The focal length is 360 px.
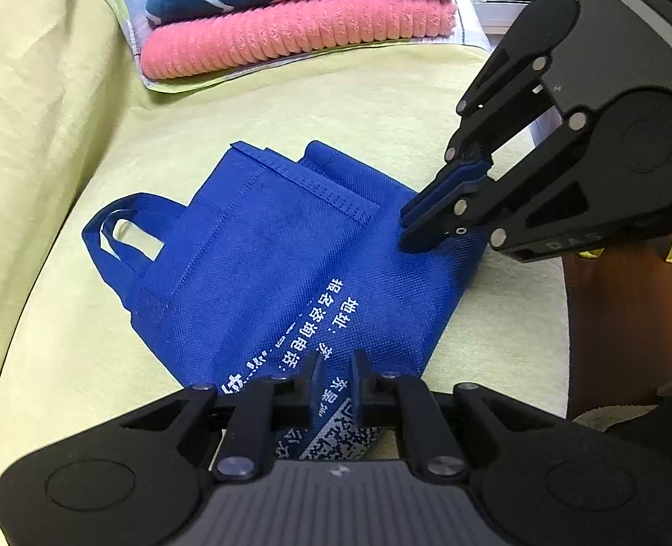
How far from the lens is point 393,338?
6.38 inches

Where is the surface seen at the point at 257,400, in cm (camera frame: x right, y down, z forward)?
(-2.1, 3.4, 8.9)

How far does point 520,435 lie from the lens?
2.53 inches

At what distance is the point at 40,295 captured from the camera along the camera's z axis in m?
0.302

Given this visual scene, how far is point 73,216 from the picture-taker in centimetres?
36.4

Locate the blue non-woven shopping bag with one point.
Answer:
(266, 263)

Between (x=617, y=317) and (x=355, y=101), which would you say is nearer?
(x=355, y=101)

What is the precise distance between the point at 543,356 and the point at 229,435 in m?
0.155

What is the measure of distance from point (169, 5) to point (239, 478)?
58.1 cm

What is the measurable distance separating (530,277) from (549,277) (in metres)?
0.013

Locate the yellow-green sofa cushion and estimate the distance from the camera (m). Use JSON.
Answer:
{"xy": [388, 105], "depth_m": 0.296}

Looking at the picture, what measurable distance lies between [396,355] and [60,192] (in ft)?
1.487

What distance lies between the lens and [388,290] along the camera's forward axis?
0.575 feet

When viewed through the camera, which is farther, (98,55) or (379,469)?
(98,55)

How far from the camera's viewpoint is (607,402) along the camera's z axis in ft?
1.301

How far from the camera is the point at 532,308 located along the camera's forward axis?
0.171m

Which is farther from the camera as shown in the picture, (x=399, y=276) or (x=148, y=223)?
(x=148, y=223)

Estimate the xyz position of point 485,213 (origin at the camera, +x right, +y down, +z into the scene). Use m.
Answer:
(0.054, -0.022, 0.120)

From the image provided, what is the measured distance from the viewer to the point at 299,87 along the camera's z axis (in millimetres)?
362
